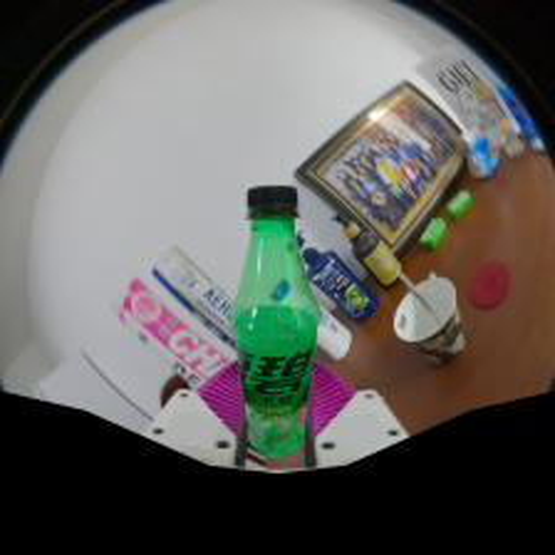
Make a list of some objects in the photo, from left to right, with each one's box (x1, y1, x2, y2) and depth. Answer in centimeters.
pink box: [119, 278, 230, 389], 26.0 cm
blue white package: [151, 248, 352, 359], 32.6 cm
framed group photo: [295, 82, 468, 255], 48.1 cm
blue pump bottle: [302, 248, 379, 322], 43.1 cm
brown pump bottle: [334, 216, 401, 287], 43.2 cm
paper cup: [394, 275, 466, 367], 23.1 cm
small green box: [419, 218, 446, 248], 40.3 cm

